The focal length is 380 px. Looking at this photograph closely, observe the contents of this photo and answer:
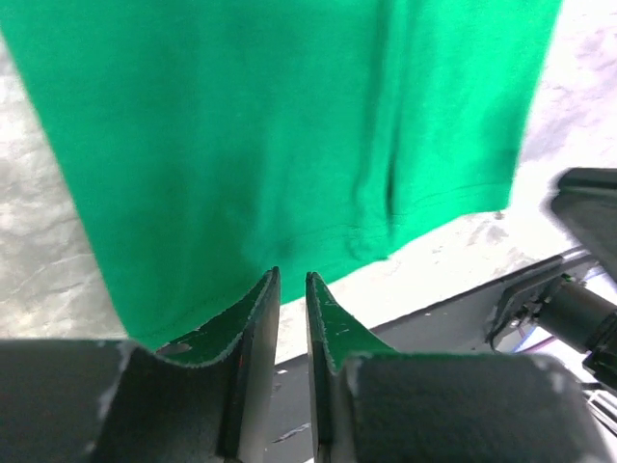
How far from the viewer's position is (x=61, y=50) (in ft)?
0.313

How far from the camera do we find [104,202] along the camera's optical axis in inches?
4.70

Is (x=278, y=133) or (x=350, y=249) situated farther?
(x=350, y=249)

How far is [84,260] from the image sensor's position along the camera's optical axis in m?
0.127

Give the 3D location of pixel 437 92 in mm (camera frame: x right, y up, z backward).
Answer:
(62, 68, -179)

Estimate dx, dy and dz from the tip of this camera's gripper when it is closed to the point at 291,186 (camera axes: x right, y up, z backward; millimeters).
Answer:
(-1, 38, -10)

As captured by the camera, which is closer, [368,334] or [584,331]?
[368,334]

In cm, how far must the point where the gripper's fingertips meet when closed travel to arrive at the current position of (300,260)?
3.4

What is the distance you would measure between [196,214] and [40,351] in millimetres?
109

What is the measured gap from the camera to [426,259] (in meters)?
0.254

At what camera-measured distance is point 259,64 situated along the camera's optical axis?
0.127 meters

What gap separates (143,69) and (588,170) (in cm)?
18.7

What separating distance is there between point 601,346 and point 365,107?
0.368m

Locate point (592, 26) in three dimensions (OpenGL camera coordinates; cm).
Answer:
(17.2, 12.5, -22.6)

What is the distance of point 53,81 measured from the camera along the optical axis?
0.098 metres

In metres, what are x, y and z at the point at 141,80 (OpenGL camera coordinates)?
(-0.048, 0.045, -0.109)

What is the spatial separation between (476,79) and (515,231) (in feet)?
0.553

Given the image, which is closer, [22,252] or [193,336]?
[193,336]

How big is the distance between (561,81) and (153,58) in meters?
0.249

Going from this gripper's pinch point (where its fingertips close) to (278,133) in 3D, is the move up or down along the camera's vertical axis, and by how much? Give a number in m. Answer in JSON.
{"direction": "up", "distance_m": 0.056}

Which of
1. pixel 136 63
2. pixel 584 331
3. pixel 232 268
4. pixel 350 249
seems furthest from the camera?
pixel 584 331

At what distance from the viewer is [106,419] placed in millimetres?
31

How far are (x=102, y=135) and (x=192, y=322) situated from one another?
0.281ft

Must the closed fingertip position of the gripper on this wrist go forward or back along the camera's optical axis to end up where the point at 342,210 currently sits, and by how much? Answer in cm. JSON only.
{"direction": "forward", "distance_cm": 3.1}

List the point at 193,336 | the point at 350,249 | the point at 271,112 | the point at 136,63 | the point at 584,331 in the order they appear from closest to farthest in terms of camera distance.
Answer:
the point at 193,336 < the point at 136,63 < the point at 271,112 < the point at 350,249 < the point at 584,331

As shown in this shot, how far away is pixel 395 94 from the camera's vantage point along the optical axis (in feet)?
0.537

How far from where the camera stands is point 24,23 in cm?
8.9
